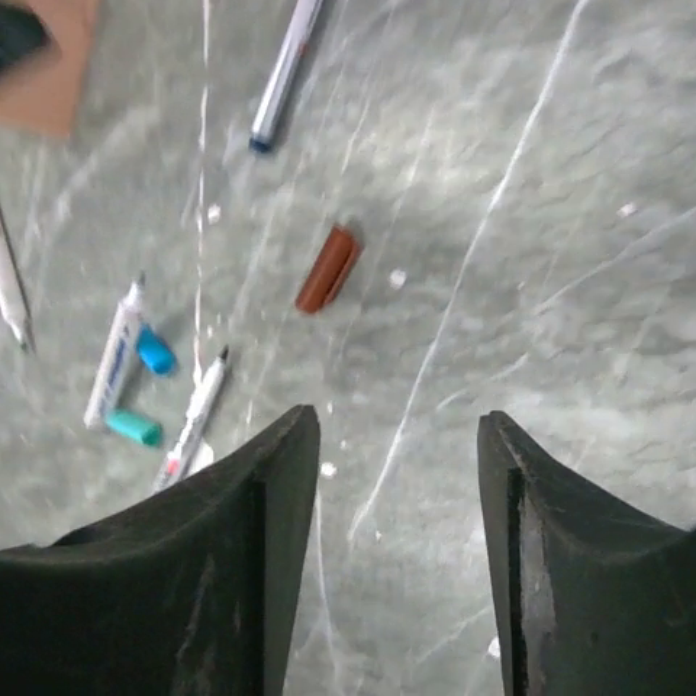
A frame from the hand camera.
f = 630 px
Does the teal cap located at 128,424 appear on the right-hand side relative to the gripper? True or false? false
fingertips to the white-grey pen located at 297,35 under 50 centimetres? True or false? true
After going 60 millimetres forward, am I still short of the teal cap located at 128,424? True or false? true
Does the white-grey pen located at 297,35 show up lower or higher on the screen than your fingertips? higher
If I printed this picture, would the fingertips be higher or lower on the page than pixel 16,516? higher
